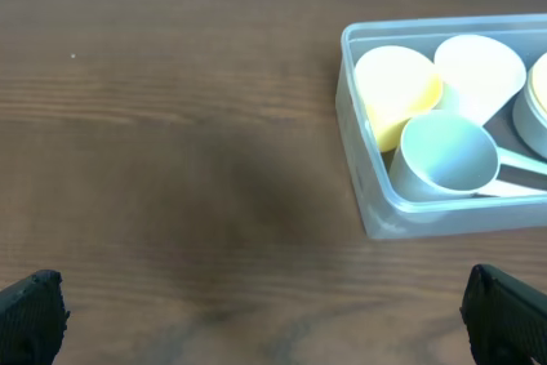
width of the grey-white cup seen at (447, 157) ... 3 in.
